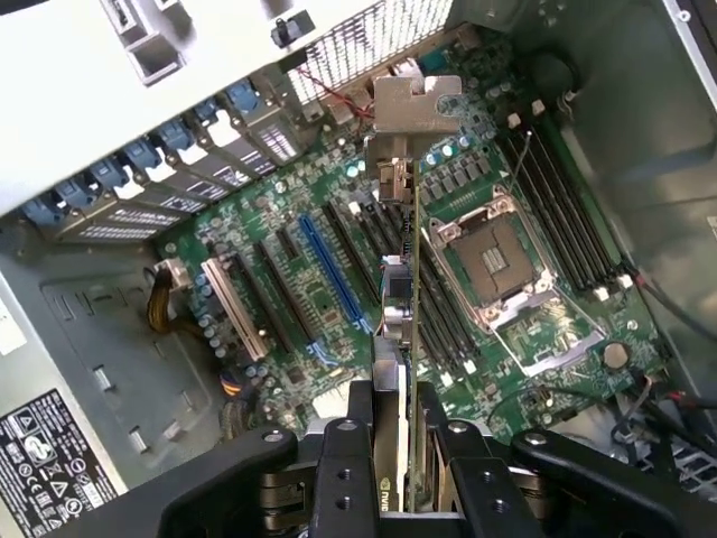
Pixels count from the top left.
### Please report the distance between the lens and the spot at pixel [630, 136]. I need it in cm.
27.1 centimeters.

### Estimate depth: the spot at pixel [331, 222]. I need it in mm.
337 millimeters.

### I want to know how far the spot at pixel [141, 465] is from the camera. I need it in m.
0.228 meters.

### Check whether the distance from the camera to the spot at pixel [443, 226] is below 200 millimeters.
No.

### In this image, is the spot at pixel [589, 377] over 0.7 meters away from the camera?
No.

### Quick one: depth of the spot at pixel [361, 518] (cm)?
7.1 centimeters.

